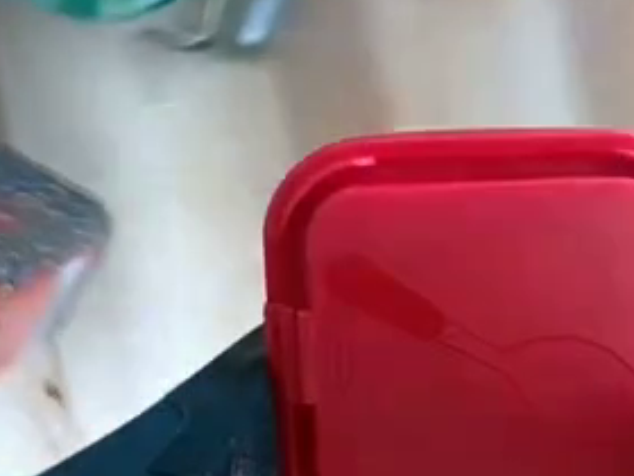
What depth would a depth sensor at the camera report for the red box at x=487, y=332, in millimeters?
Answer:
75 mm
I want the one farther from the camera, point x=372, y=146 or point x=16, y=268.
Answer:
Point x=16, y=268
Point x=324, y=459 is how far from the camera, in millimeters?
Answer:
78 mm
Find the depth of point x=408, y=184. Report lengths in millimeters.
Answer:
74 mm
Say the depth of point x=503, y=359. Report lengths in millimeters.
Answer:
75 mm
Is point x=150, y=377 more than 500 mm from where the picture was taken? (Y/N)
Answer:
N
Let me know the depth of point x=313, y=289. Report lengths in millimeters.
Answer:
77 mm
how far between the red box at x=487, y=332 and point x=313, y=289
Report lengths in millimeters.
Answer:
19 mm
